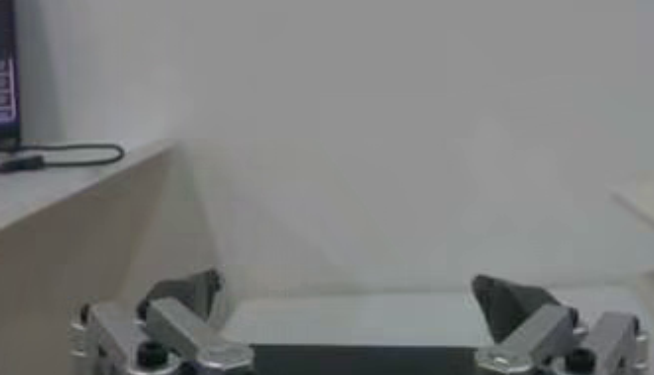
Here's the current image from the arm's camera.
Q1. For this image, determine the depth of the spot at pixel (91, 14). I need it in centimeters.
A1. ~79.8 centimeters.

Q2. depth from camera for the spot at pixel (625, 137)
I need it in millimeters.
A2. ~705 millimeters.

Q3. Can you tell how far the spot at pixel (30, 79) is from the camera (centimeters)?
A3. ~83.2 centimeters.

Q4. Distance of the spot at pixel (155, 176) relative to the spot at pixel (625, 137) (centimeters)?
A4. ~55.4 centimeters.

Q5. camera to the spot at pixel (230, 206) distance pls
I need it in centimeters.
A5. ~81.1 centimeters.

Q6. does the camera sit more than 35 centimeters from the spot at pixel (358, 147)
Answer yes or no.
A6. Yes.

